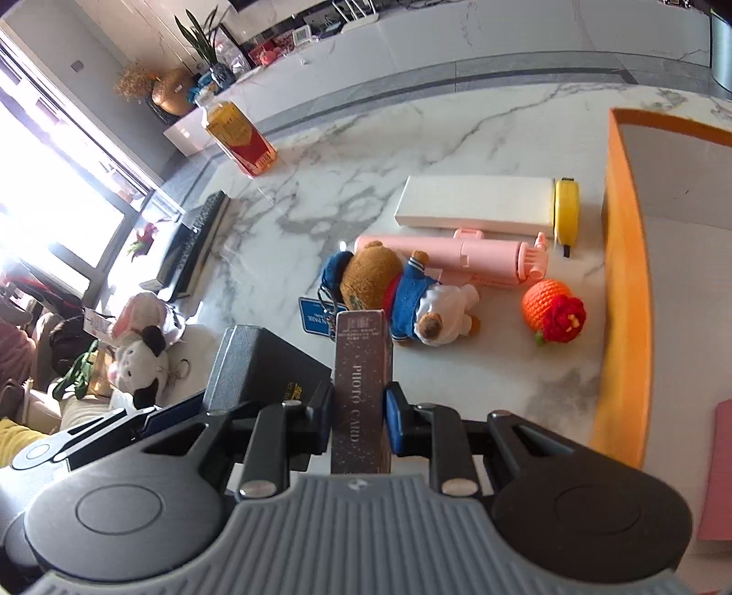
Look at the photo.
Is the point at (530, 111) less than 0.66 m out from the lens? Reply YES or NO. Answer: YES
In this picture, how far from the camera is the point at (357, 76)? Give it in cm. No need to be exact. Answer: 146 cm
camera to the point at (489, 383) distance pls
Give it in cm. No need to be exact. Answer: 24 cm
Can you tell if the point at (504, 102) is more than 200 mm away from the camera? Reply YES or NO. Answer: YES
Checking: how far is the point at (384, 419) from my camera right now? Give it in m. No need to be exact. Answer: 0.12 m
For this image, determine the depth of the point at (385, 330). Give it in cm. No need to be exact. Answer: 14 cm
